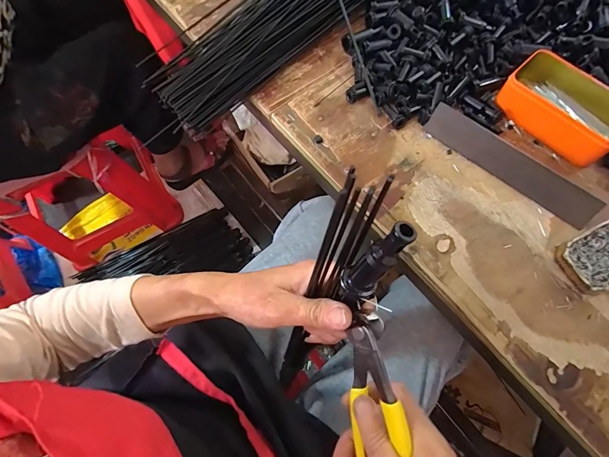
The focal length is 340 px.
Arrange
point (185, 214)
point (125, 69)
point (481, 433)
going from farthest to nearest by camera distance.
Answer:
point (185, 214) → point (481, 433) → point (125, 69)

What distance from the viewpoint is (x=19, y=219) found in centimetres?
91.5

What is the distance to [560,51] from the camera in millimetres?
412

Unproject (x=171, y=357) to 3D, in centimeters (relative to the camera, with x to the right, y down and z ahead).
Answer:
(-16.6, 16.2, 42.8)

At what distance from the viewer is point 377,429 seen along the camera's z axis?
0.223 meters

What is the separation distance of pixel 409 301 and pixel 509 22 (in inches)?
16.09

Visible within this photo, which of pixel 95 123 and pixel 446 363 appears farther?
pixel 95 123

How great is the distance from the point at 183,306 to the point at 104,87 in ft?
1.954

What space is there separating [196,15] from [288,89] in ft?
0.670

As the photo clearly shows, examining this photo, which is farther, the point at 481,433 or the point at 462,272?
the point at 481,433

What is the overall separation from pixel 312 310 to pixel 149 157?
1.205m

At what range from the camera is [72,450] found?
19.5 centimetres

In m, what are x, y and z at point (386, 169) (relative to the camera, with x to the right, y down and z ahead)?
(0.104, -0.073, 0.421)

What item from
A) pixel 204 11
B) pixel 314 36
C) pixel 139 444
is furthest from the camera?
pixel 204 11

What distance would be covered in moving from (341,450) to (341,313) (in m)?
0.111

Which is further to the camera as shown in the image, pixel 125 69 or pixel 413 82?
pixel 125 69

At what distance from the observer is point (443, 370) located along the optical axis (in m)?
0.418

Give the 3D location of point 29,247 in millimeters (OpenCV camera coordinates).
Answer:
(-911, 66, 1166)

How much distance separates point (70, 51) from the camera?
2.243ft

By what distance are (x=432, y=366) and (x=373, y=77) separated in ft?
1.262

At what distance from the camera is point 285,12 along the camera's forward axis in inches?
18.67

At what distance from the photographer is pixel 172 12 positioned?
543 millimetres

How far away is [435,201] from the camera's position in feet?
1.316
